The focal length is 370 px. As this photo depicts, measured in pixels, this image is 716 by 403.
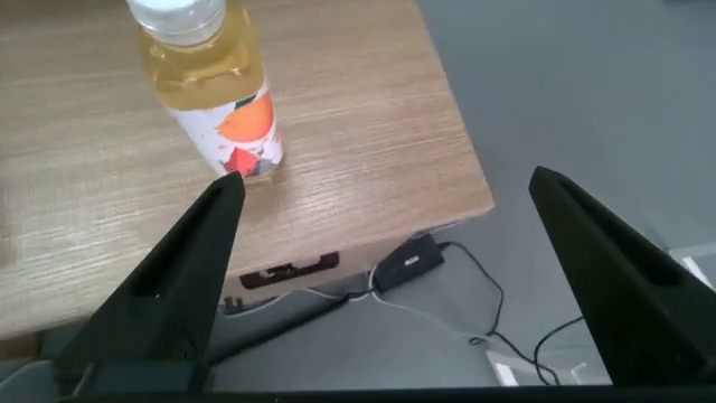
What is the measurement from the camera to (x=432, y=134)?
36.7cm

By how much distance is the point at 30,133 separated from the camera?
305 millimetres

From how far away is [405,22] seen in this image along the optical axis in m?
0.40

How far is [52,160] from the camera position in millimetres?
301

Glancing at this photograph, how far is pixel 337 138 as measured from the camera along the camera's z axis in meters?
0.35

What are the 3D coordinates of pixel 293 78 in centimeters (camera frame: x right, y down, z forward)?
(-6.2, -12.0, 36.3)

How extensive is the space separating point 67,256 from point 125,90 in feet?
0.50

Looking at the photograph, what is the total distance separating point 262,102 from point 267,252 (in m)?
0.14

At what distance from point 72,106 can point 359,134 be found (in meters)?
0.26

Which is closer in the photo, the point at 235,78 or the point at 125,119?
the point at 235,78

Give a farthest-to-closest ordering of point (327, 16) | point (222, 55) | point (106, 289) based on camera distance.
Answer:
1. point (327, 16)
2. point (106, 289)
3. point (222, 55)

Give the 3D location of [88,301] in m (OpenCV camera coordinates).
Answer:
(-0.202, 0.077, 0.274)

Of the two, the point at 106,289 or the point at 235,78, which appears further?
the point at 106,289

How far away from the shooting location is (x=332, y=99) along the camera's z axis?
0.36 meters

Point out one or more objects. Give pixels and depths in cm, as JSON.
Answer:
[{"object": "yellow-drink bottle", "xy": [207, 91], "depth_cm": 19.1}]

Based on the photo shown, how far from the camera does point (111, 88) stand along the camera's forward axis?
0.33 m

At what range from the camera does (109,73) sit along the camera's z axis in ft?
1.09

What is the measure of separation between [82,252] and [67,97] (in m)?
0.14
